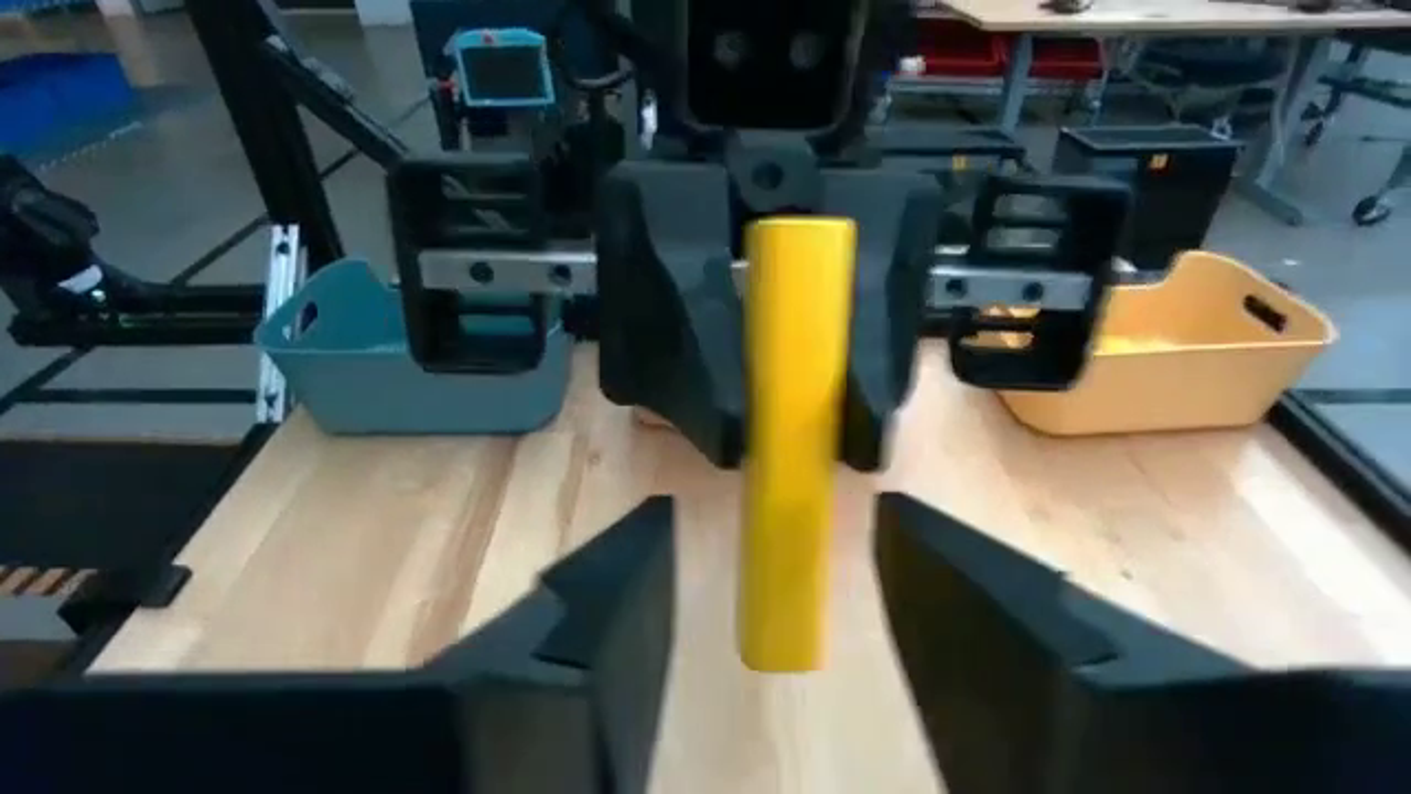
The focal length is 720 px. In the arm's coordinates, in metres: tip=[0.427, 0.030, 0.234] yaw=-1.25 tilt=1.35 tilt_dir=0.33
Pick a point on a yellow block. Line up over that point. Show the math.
Yellow block: pixel (801, 250)
Where the gripper would land: (777, 574)
Error right in the image ≈ 0.004 m
Error up in the image ≈ 0.020 m
Image right, in the arm's axes = (cos(yaw), sin(yaw)) = (cos(-1.25), sin(-1.25)) = (0.315, -0.949)
Image up, in the arm's axes = (-sin(yaw), cos(yaw)) = (0.949, 0.315)
Move = error right × image right + error up × image up = 0.004 × (0.315, -0.949) + 0.020 × (0.949, 0.315) = (0.020, 0.003) m
Target = tip + move = (0.427, 0.030) + (0.020, 0.003) = (0.447, 0.033) m
Distance to move = √(0.020² + 0.003²) = 0.02022 m
Lined up before moving (within 0.02 m)? 0.02022 ≥ 0.02, so no
